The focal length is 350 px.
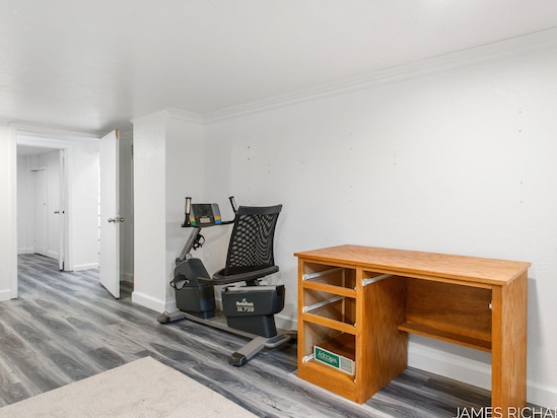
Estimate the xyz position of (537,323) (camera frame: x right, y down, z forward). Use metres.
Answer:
(1.48, 0.65, 1.98)

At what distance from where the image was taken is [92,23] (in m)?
1.87

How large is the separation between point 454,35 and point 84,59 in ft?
7.43

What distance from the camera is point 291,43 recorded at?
2.09 m

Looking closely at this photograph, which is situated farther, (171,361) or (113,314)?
(113,314)

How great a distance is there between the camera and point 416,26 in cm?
187

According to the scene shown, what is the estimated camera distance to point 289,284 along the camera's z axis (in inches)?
125

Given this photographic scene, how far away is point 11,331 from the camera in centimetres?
320

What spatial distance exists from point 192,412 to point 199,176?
8.21ft

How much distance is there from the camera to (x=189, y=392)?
2157 mm

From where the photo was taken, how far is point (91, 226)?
6026 mm

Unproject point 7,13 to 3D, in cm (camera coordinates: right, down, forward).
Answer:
(-132, -95, 177)

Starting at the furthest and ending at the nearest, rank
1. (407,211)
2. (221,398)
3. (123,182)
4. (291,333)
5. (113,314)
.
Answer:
(123,182) → (113,314) → (291,333) → (407,211) → (221,398)

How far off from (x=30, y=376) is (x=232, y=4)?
8.49ft

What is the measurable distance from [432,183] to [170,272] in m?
2.67

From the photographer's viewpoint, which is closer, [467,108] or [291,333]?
[467,108]

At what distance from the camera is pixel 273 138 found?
10.8 ft

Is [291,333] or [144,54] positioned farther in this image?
[291,333]

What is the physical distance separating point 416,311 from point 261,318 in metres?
1.16

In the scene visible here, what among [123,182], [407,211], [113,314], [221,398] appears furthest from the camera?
[123,182]

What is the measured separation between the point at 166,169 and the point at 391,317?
8.39ft

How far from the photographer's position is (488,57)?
212 centimetres

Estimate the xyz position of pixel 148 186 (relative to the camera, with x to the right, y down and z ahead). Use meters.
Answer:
(-1.40, -0.25, 3.88)
